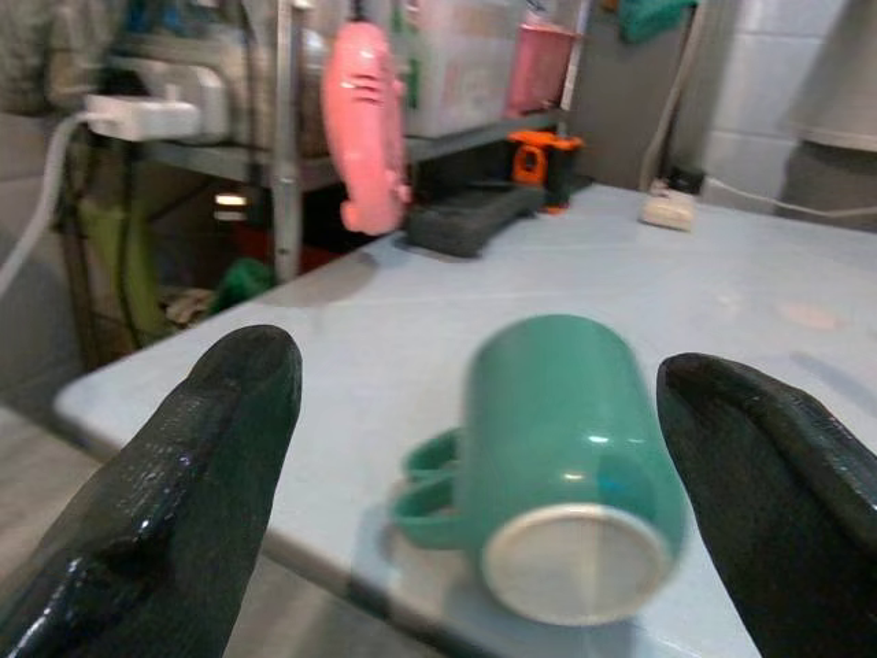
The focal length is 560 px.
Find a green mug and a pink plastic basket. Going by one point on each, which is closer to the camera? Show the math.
Green mug: pixel (555, 487), depth ≈ 16.2 cm
Pink plastic basket: pixel (543, 44), depth ≈ 80.3 cm
Depths: 16.2 < 80.3
Closer: green mug
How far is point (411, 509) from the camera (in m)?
0.223
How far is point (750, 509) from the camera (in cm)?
7.3
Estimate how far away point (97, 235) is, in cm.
55.1
